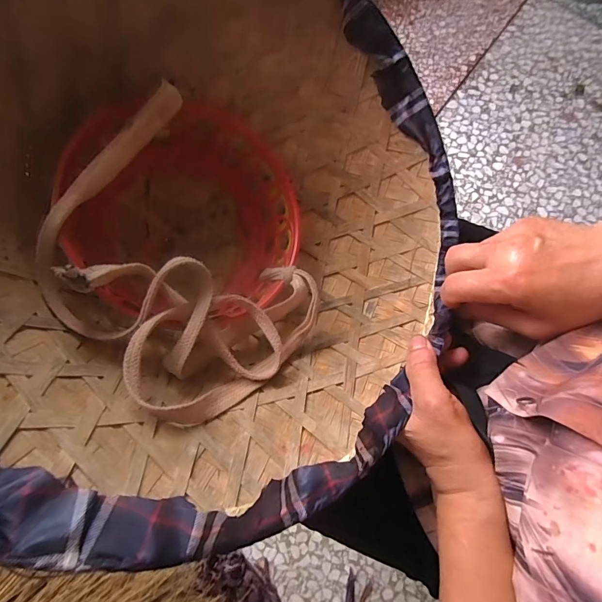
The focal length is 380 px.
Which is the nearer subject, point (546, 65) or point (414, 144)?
point (414, 144)

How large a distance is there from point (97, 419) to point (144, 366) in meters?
0.053

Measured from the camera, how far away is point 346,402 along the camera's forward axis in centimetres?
29.2

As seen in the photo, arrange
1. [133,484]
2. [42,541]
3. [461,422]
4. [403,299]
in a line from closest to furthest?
1. [42,541]
2. [133,484]
3. [461,422]
4. [403,299]

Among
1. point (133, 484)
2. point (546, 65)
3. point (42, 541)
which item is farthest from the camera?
point (546, 65)

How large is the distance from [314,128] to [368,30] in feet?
0.280

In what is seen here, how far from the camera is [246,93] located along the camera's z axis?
0.332m

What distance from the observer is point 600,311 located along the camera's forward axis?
0.251 meters

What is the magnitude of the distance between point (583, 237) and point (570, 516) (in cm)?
17.4

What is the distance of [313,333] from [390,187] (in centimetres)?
15.5

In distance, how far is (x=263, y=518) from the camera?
218mm

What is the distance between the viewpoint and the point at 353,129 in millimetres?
348

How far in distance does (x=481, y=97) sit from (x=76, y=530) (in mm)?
1053

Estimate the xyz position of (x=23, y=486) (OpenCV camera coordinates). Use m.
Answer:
(-0.134, 0.089, 0.182)

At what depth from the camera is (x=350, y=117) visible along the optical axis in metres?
0.346

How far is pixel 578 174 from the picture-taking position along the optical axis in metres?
0.843

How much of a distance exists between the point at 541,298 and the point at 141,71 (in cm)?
34.1

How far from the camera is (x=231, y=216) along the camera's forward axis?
14.88 inches

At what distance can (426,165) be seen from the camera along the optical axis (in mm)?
343

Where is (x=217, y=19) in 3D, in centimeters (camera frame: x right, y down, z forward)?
(-6.7, -22.8, 30.5)

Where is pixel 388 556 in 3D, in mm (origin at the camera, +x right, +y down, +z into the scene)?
(82, 240, 355)

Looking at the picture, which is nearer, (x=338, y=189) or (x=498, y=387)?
(x=498, y=387)

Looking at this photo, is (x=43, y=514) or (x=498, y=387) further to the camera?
(x=498, y=387)
